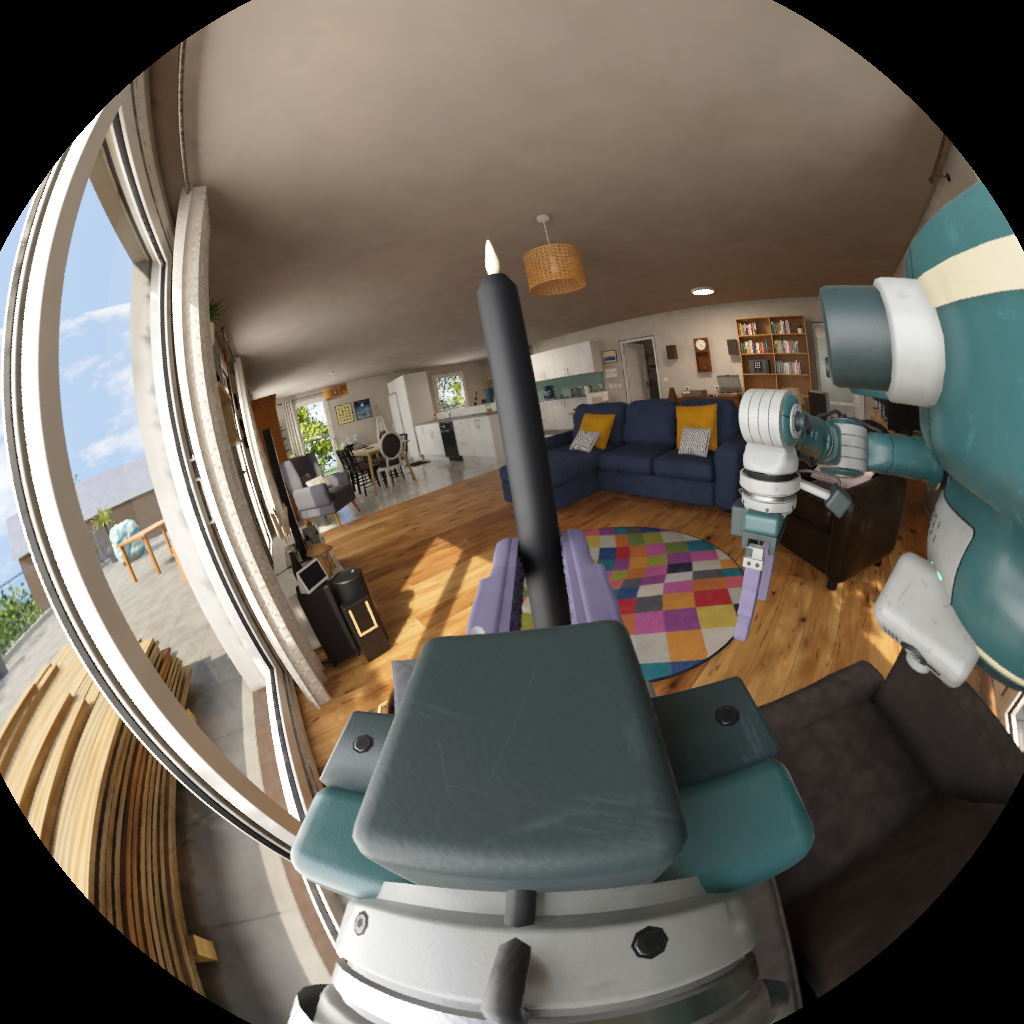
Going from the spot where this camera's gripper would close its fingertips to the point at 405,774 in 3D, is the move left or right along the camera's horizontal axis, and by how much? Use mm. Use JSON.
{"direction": "left", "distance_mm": 25}

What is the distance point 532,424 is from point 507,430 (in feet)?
0.034

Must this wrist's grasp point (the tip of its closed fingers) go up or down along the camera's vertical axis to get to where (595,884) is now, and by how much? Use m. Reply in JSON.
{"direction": "down", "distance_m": 0.017}

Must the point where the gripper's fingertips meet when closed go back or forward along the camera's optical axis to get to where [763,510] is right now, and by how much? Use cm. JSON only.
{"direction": "forward", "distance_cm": 11.3}

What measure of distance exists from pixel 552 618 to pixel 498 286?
0.148m

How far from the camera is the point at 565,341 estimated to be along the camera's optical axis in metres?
7.764

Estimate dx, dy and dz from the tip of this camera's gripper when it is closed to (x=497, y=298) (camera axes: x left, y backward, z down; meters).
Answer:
(0.020, 0.051, -0.101)

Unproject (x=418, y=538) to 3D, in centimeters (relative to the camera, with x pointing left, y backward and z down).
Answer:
(89.8, -324.1, 25.5)

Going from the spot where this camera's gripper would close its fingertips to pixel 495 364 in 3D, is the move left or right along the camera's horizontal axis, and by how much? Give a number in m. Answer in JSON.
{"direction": "left", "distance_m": 0.021}

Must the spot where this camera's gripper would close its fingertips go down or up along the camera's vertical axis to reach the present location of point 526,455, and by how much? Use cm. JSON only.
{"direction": "up", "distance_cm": 4.1}

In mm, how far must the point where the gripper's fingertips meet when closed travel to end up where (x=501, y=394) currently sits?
76

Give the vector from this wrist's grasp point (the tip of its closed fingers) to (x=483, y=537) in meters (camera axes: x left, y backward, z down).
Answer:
(0.262, -2.828, 0.203)

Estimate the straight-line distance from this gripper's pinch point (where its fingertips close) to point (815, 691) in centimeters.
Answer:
92.4

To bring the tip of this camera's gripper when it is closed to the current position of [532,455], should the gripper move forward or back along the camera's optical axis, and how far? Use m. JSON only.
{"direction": "back", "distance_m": 0.030}

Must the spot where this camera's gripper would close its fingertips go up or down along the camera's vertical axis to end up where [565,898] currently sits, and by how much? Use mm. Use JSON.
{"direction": "down", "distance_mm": 22}

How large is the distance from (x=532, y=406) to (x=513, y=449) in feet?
0.062

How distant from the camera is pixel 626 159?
1.125 meters

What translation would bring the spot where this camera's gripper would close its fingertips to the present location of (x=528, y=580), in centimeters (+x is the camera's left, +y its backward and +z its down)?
(0.7, 0.8, 1.4)

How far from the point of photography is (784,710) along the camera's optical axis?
535 millimetres

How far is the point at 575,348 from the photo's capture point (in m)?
7.248
